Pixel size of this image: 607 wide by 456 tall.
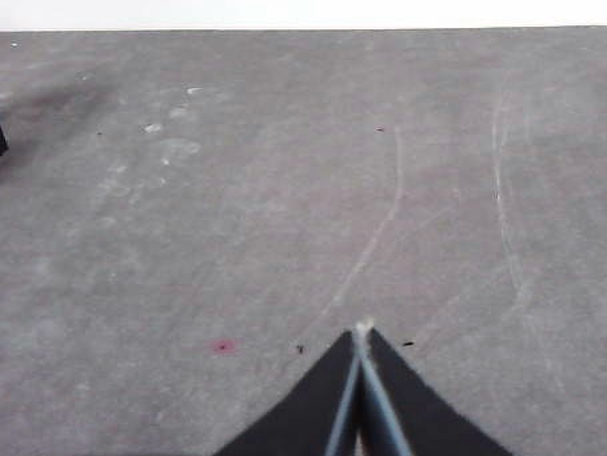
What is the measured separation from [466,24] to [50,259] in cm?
54.9

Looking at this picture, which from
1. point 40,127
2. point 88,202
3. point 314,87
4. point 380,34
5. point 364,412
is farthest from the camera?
point 380,34

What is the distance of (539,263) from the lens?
33.1 cm

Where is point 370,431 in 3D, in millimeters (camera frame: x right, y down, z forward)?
(12, 36, 107)

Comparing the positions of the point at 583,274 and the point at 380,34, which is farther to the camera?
the point at 380,34

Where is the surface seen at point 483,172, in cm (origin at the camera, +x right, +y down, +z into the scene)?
(12.9, -4.0, 42.0)

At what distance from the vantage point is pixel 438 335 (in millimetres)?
290

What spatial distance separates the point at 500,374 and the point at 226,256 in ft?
0.55

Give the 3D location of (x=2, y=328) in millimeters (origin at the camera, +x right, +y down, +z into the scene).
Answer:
(-147, 50, 313)

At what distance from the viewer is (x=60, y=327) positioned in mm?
311

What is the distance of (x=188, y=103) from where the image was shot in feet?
1.78

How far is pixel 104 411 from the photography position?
267 mm

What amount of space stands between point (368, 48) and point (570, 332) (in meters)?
0.45

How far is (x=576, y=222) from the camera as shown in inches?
14.26

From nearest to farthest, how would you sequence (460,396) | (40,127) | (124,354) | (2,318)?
(460,396) → (124,354) → (2,318) → (40,127)

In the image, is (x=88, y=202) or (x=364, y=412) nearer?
(x=364, y=412)

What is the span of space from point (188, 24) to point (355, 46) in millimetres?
204

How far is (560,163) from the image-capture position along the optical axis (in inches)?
16.77

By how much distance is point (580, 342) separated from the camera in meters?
0.28

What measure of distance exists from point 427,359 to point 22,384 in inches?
7.17

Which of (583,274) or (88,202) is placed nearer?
(583,274)

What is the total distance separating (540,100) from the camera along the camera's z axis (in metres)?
0.52

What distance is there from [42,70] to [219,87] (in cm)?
18.5
